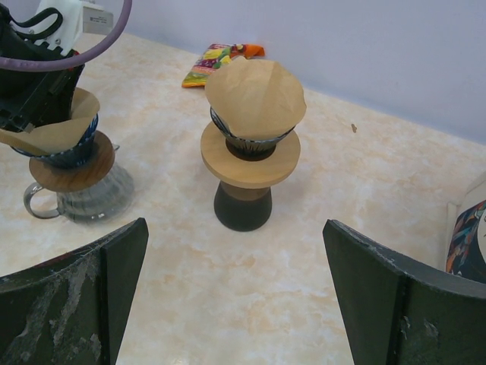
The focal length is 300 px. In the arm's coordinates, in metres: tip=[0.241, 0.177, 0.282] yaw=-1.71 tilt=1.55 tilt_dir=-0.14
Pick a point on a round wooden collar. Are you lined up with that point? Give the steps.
Round wooden collar: at (58, 180)
Going straight down, the gripper lands at: (227, 340)
Error right in the picture ≈ -0.209 m
Error up in the picture ≈ 0.147 m
Picture right, in the arm's axes = (cos(yaw), sin(yaw)) = (cos(-1.71), sin(-1.71)) = (-0.139, -0.990)
Picture up, in the arm's axes = (-sin(yaw), cos(yaw)) = (0.990, -0.139)
Move = error right × picture right + error up × picture up = -0.209 × (-0.139, -0.990) + 0.147 × (0.990, -0.139) = (0.175, 0.186) m
Target = tip + move = (0.241, 0.177) + (0.175, 0.186) = (0.416, 0.363) m
Length of the move = √(0.175² + 0.186²) = 0.255 m
Lined up (within 0.02 m)? 0.255 ≥ 0.02, so no
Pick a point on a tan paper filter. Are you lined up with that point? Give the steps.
Tan paper filter: at (255, 95)
Going straight down, the gripper lands at: (227, 340)
Error right in the picture ≈ 0.019 m
Error up in the picture ≈ 0.182 m
Picture right, in the arm's axes = (cos(yaw), sin(yaw)) = (cos(-1.71), sin(-1.71)) = (-0.139, -0.990)
Picture up, in the arm's axes = (-sin(yaw), cos(yaw)) = (0.990, -0.139)
Move = error right × picture right + error up × picture up = 0.019 × (-0.139, -0.990) + 0.182 × (0.990, -0.139) = (0.178, -0.044) m
Target = tip + move = (0.241, 0.177) + (0.178, -0.044) = (0.419, 0.133) m
Length of the move = √(0.178² + (-0.044)²) = 0.183 m
Lined up (within 0.02 m)? 0.183 ≥ 0.02, so no
